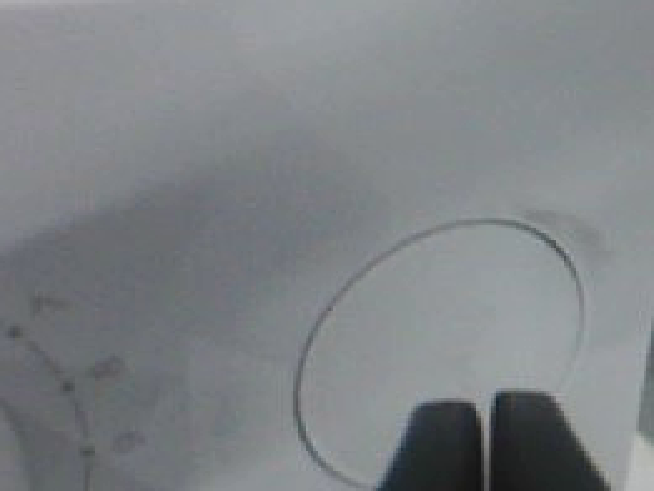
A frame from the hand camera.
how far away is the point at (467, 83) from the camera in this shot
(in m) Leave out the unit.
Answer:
0.120
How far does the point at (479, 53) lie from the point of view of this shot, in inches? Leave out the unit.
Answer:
4.7
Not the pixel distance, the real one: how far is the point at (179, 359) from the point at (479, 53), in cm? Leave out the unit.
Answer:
4.1
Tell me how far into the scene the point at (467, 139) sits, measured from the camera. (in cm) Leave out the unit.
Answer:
12.3
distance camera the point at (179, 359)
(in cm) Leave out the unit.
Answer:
12.3
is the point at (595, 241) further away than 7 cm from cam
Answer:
yep
